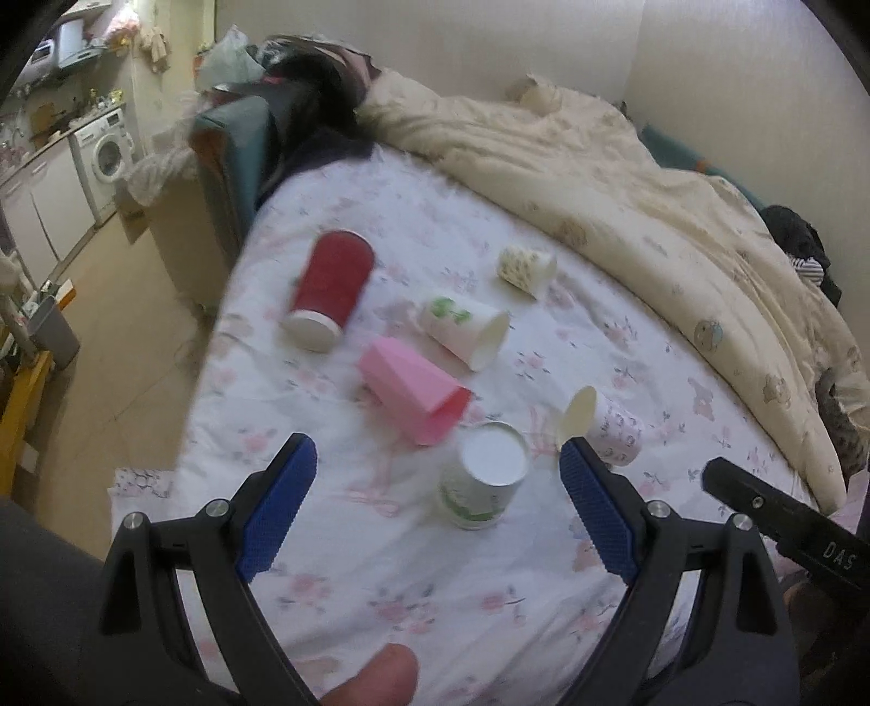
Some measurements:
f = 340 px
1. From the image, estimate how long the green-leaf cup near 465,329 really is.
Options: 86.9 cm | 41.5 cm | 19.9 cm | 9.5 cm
9.5 cm
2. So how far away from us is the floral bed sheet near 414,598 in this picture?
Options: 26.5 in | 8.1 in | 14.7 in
8.1 in
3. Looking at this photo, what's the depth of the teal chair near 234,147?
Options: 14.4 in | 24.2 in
14.4 in
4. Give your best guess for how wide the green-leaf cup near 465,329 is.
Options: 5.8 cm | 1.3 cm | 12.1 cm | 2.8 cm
5.8 cm
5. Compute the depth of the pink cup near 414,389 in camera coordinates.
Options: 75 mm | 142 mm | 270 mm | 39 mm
270 mm
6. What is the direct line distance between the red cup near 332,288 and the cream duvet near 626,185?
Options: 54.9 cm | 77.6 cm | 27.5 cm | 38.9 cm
77.6 cm
